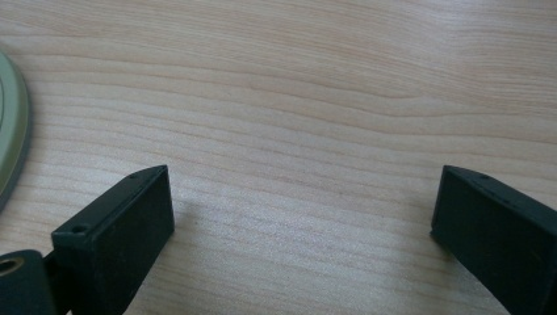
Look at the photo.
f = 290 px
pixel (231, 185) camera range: 103 mm.
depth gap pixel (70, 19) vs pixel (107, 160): 37 mm.
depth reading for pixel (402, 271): 90 mm.
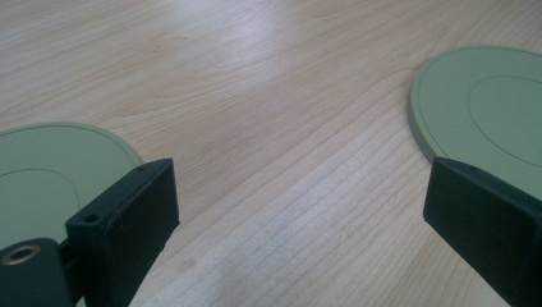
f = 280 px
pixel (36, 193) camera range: 162 mm.
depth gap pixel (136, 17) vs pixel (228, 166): 91 mm.
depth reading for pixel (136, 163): 173 mm.
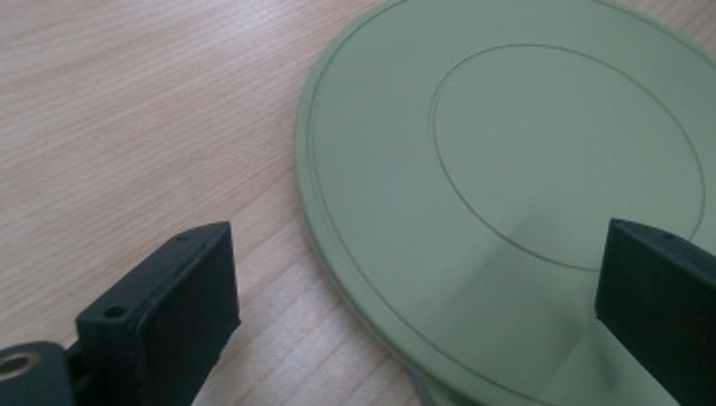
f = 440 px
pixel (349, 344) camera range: 110 mm.
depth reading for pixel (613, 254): 86 mm.
